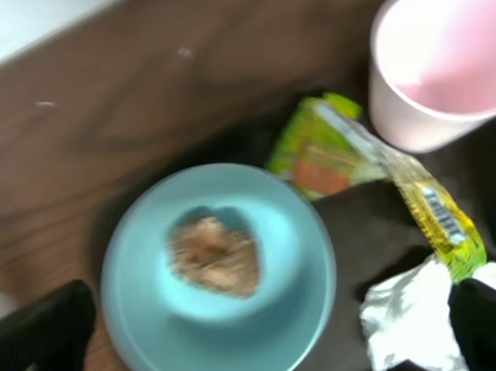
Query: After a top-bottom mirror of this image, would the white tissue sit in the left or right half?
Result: Right.
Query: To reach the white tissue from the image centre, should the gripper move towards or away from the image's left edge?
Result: Away from.
